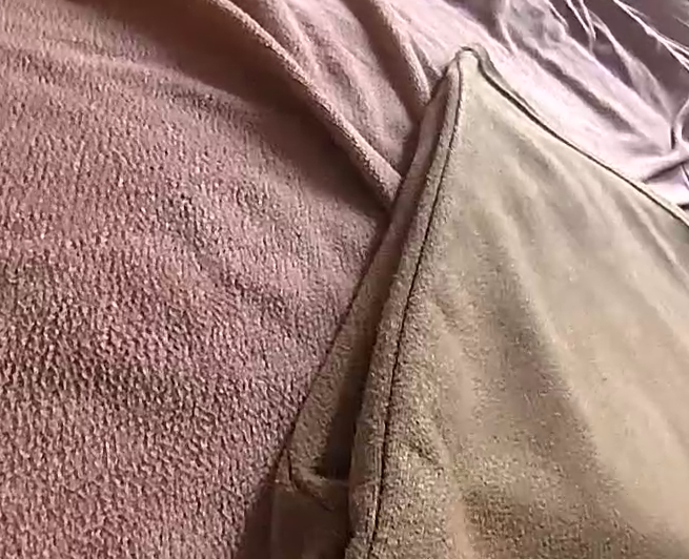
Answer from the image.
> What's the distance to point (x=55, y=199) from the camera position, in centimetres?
Around 14.2 centimetres.
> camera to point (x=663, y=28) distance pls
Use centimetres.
Around 64.9 centimetres.
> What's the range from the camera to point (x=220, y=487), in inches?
Around 4.6 inches.
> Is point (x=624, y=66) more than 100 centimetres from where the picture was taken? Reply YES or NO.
NO.
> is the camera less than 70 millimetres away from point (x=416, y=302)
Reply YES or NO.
NO.
